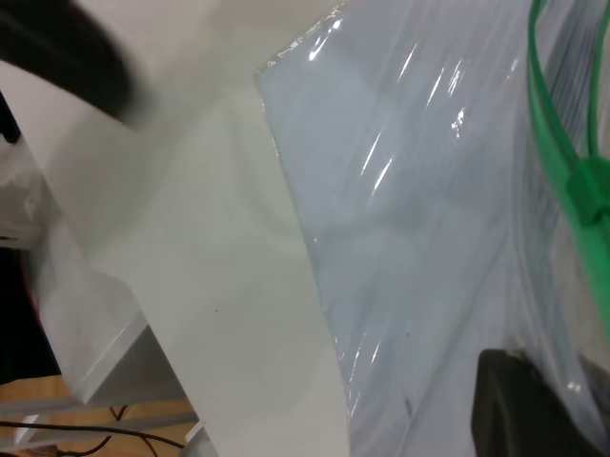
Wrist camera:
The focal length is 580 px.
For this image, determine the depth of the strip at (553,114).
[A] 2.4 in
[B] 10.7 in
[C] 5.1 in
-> [B] 10.7 in
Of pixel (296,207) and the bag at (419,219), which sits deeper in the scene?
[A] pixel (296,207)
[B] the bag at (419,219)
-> [A] pixel (296,207)
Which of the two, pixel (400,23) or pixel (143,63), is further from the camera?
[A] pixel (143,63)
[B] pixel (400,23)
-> [A] pixel (143,63)
